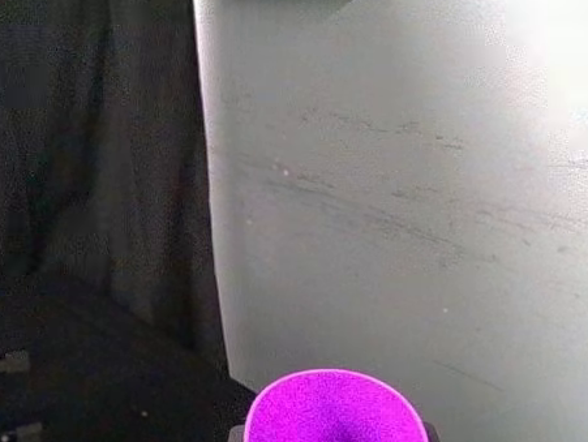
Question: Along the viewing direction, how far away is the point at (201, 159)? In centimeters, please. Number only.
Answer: 90.7

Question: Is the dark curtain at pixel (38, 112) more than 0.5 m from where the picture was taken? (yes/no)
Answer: Yes.

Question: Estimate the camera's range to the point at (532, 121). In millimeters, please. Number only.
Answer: 617

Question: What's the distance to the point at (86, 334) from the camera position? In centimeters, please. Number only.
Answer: 70.7

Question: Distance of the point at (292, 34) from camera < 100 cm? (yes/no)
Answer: Yes.

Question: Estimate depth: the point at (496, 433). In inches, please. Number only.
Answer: 29.1

